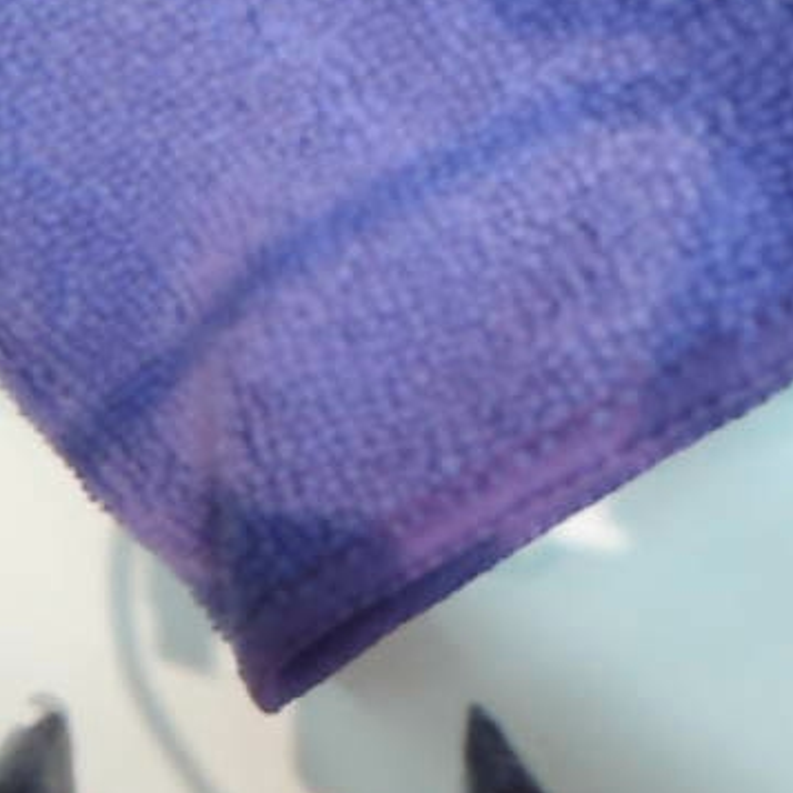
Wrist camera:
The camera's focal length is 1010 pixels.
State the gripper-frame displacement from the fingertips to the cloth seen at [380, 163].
1.0 centimetres right / 4.0 centimetres up / 3.9 centimetres forward.
